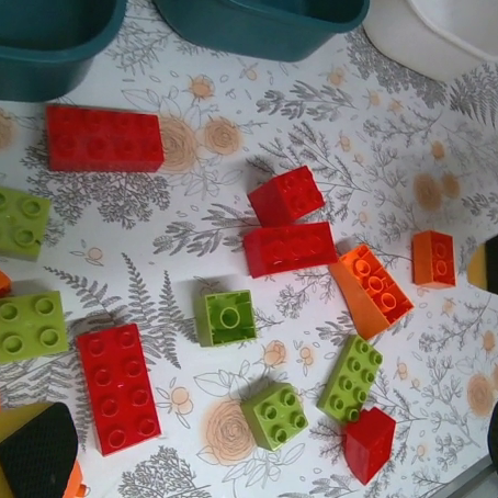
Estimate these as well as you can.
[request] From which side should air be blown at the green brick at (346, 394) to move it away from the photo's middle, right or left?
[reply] Left
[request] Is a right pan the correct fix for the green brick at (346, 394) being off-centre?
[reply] Yes
